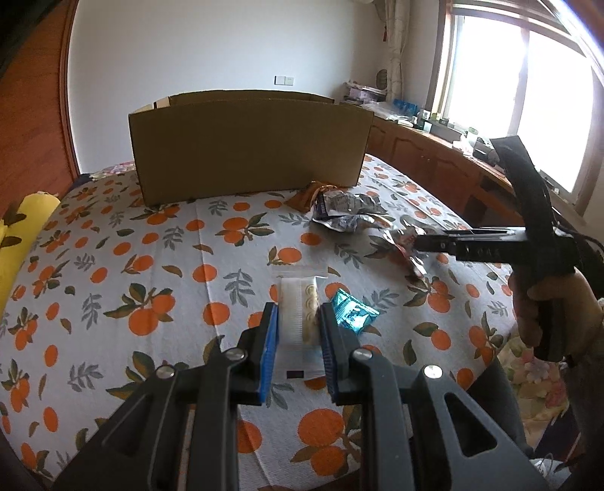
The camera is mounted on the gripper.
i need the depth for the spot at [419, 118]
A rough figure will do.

Approximately 147 cm.

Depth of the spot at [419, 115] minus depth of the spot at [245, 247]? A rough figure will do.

The spot at [419, 115] is 128 cm farther back.

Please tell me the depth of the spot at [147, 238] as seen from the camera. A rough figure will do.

Approximately 20 cm.

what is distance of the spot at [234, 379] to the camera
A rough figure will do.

About 7 cm from the camera.

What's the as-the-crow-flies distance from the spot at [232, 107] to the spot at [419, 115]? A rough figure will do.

193 cm

